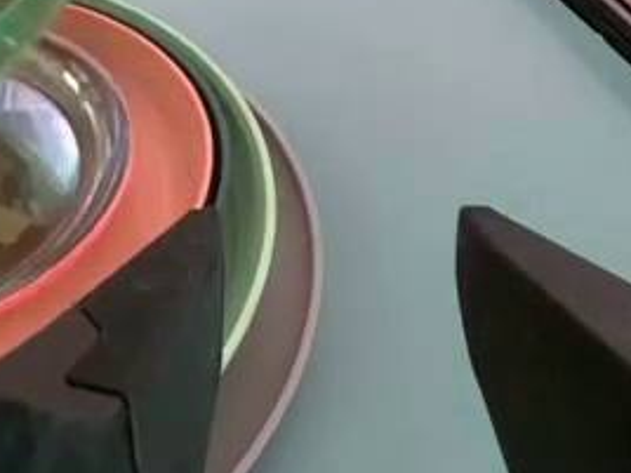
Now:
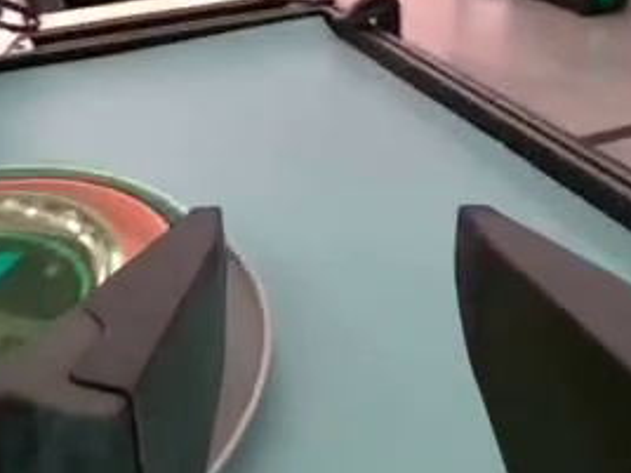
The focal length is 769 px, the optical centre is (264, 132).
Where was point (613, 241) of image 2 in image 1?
out of view
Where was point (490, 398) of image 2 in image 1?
on the gripper
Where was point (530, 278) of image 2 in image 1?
on the gripper
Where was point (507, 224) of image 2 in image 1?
on the gripper
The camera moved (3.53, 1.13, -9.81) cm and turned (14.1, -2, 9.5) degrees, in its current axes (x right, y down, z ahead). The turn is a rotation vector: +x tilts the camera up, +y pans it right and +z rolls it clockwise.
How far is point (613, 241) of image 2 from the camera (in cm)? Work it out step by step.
Match in image 1: out of view, so can't triangulate
Estimated depth ≈ 40.0 cm
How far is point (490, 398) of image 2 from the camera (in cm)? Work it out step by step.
Match in image 1: it moves with the camera, so can't triangulate
Estimated depth ≈ 9.2 cm
